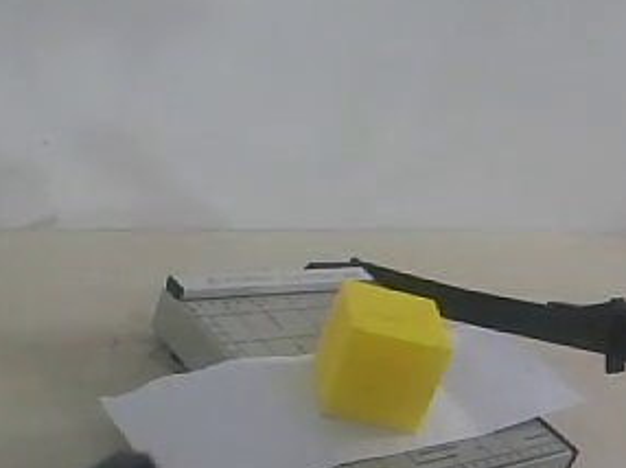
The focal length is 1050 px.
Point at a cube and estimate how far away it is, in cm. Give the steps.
Position in the image: (386, 337)
Edges: (366, 420), (400, 293)
Span in the image = √((400 − 366)² + (420 − 293)²) = 131 px
True span ≈ 7.9 cm
Distance from the camera = focal length × true span ÷ span in the image = 1050 × 7.9 ÷ 131 = 63.3 cm
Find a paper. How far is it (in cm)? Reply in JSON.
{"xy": [235, 434], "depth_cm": 57.4}
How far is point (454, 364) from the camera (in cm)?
71.2
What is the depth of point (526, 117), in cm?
102.3
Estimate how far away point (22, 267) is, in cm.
70.8
